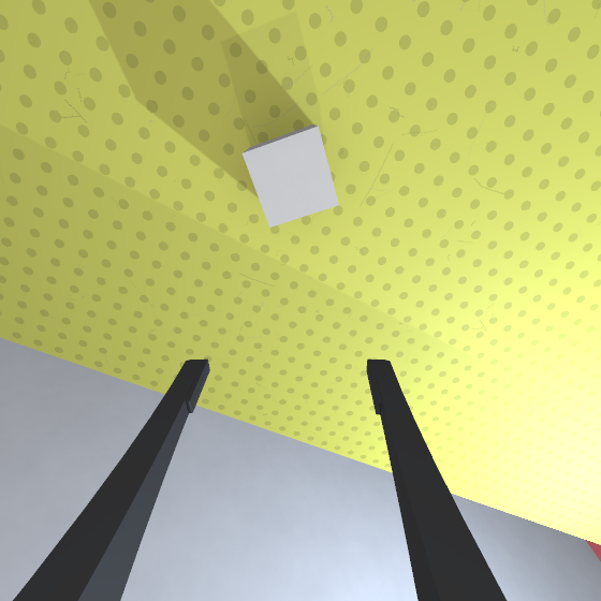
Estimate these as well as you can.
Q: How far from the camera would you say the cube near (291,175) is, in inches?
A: That's 7.5 inches.
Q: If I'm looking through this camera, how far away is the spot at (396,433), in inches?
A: Close to 3.8 inches.
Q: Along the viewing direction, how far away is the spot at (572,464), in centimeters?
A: 39.6 centimeters from the camera.
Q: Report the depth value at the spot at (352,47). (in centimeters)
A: Depth: 19.8 centimeters.
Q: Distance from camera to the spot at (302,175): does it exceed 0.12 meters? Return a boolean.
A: true
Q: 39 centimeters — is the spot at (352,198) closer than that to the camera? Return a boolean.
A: true
